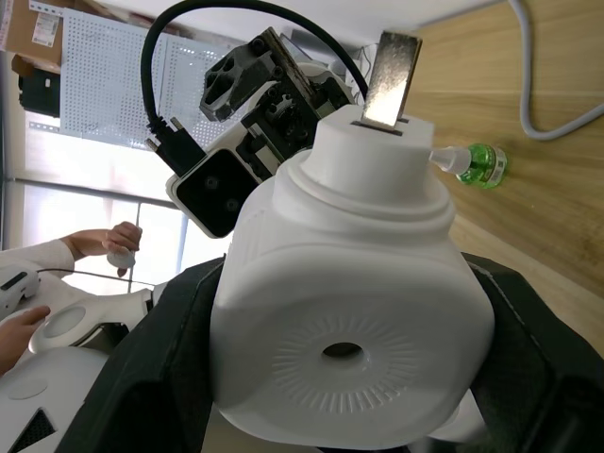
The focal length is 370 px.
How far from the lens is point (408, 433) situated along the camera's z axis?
0.287ft

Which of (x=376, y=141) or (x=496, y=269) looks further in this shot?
(x=496, y=269)

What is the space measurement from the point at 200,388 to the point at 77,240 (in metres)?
1.031

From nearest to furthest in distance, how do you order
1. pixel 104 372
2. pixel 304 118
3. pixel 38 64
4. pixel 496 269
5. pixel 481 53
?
pixel 104 372 → pixel 496 269 → pixel 304 118 → pixel 481 53 → pixel 38 64

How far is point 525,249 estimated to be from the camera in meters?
0.336

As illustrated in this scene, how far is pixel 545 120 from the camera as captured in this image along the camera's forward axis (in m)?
0.336

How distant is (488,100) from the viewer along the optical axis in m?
0.419

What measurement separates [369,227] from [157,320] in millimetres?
43

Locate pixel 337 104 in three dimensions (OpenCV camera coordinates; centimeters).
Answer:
(1.8, -6.6, 19.6)

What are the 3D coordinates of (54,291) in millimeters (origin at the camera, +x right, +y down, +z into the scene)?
(-555, 142, 807)

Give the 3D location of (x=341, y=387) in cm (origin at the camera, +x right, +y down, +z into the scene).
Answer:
(0.9, 3.6, 8.3)

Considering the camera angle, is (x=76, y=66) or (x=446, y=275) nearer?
(x=446, y=275)

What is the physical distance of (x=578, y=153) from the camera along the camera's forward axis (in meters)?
0.297

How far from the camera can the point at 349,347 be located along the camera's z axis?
0.082 m

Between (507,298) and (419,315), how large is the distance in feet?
0.061

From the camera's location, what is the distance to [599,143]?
0.921 feet

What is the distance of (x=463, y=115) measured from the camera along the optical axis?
0.460 m

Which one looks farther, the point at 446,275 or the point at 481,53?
the point at 481,53

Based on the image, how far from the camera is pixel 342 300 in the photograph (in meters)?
0.068

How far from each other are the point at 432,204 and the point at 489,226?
36.0 cm

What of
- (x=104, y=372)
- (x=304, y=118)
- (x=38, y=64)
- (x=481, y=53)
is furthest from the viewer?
(x=38, y=64)

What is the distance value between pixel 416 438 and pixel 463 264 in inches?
1.82

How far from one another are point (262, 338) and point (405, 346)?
0.095 feet
